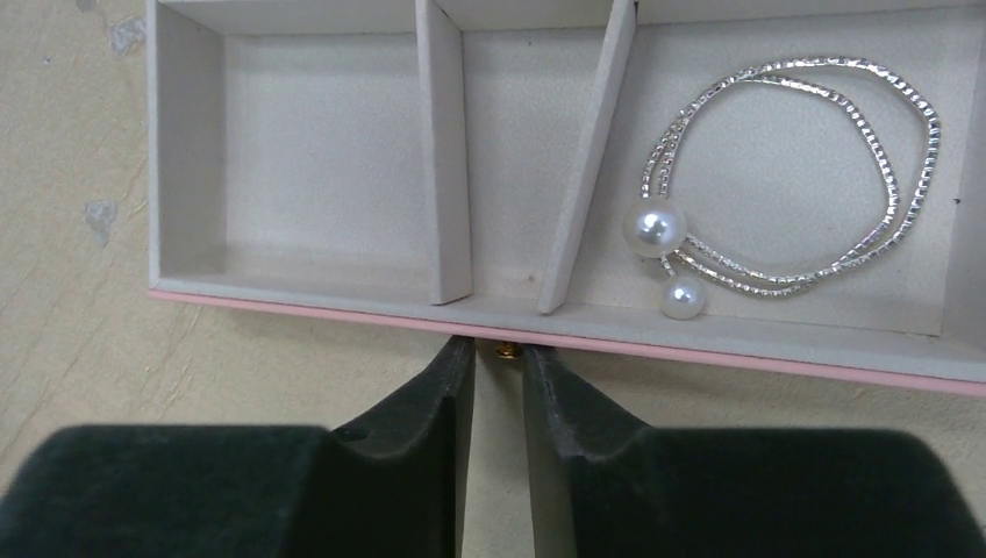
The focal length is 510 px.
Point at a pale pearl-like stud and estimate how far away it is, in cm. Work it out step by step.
Position in the image: (655, 223)
Edges: (623, 227), (686, 227)
Size in the image = 686 - 623 = 63 px
Real size ~ 1.5 cm
Depth = focal length * real size / size in the image = 510 * 1.5 / 63 = 12.1 cm
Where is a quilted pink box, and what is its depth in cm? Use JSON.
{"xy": [401, 142], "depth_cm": 15.5}
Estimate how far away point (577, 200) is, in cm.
12.6
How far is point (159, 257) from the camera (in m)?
0.149
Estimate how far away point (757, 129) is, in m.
0.130
